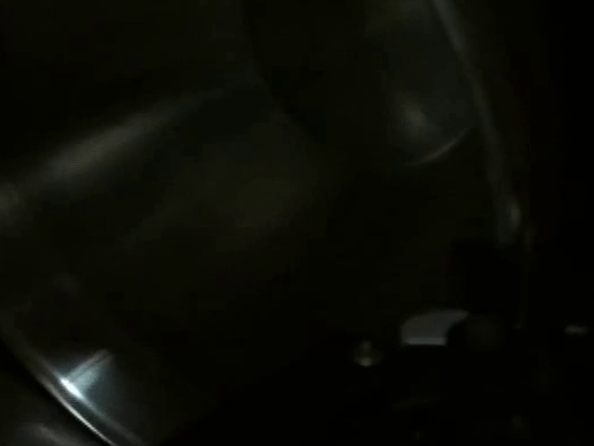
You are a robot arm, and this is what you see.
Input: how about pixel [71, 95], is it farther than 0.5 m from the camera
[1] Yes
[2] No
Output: 2
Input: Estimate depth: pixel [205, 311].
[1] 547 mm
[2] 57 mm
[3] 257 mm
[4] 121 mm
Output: 3
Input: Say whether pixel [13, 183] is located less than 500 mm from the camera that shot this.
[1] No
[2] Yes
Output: 2
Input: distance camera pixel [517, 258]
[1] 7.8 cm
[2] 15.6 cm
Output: 2
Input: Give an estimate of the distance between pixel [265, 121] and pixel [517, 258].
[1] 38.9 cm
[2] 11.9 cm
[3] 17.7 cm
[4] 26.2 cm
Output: 2
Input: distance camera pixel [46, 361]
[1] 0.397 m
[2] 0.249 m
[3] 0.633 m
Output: 2
